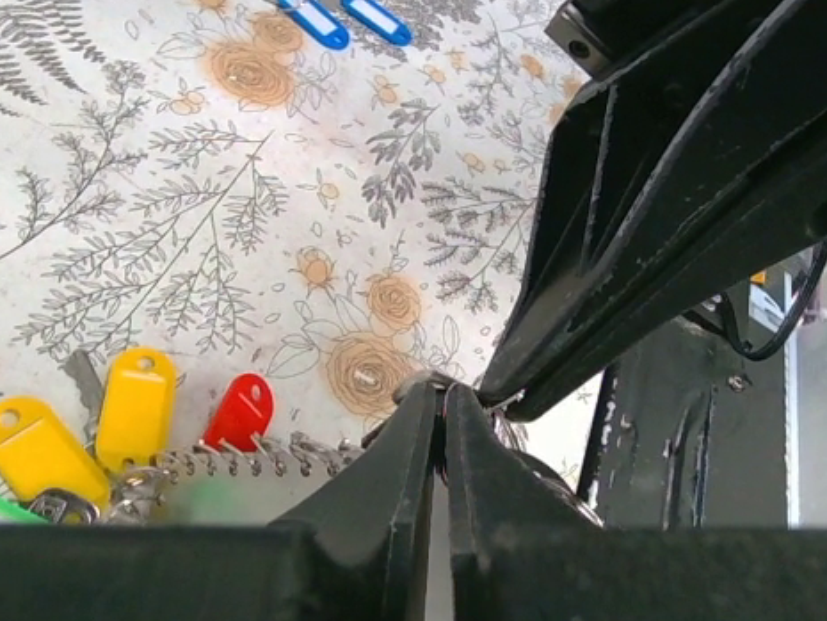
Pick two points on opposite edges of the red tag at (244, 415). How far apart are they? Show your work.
Actual size ~ 1.7 cm
Endpoints: (221, 404), (266, 426)
Size in pixels = sqrt((266 - 221)**2 + (426 - 404)**2) = 50 px
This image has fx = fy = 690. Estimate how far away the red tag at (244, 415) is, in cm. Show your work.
Distance from the camera = focal length * actual size / size in pixels = 690 * 1.7 / 50 = 23.5 cm
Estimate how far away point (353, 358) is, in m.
0.291
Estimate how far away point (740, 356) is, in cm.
41.6
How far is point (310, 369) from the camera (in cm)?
27.9
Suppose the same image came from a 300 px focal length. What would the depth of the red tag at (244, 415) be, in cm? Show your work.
Distance from the camera = focal length * actual size / size in pixels = 300 * 1.7 / 50 = 10.2 cm
